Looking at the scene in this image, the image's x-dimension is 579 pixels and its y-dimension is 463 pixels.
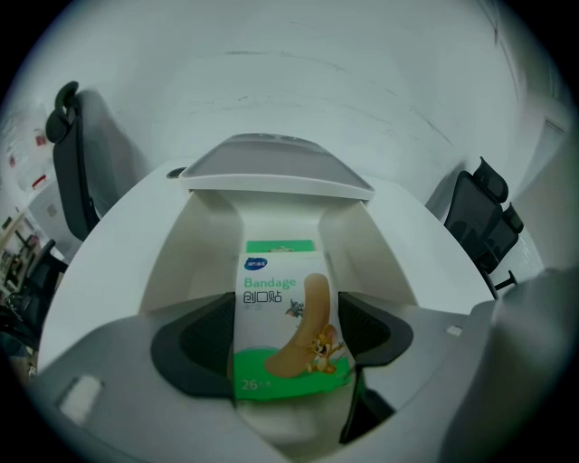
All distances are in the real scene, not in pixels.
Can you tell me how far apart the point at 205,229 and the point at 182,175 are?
0.056 m

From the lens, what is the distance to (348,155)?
0.422 metres

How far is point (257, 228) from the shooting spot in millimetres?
173

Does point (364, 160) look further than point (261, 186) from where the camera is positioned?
Yes

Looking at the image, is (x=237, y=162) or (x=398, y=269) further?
(x=237, y=162)

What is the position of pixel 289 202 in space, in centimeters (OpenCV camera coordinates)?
(0.0, -3.4, 16.5)

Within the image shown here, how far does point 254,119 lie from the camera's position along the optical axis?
0.320 meters

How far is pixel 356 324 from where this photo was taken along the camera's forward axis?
0.234 ft

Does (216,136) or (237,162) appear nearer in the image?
(237,162)

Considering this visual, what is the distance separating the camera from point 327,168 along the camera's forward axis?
0.153m

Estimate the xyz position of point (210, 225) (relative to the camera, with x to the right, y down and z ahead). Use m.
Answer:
(-0.086, -0.004, 0.135)

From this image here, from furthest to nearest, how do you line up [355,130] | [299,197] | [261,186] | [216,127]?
[355,130] > [216,127] > [299,197] > [261,186]

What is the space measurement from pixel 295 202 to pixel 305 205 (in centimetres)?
1.5

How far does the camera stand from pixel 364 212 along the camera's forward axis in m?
0.124

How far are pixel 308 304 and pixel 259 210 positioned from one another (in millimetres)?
123

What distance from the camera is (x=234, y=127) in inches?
12.78

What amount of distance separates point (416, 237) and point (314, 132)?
0.399 metres

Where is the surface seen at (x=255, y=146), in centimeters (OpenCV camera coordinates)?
(-5.3, -12.8, 18.7)

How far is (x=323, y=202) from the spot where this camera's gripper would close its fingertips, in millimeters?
111

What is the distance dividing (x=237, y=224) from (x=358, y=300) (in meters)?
0.151

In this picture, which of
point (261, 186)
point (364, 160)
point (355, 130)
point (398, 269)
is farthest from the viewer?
point (364, 160)

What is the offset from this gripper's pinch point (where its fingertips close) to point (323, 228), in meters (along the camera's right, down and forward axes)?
(0.037, -0.055, 0.069)

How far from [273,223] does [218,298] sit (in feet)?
0.386

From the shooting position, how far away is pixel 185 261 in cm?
9.3

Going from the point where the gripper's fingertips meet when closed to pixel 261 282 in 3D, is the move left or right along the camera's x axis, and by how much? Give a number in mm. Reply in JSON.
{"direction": "left", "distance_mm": 30}

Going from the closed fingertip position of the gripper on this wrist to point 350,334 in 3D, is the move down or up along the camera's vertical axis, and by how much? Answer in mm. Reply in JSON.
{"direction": "down", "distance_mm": 18}

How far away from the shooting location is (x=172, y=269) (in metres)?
0.075
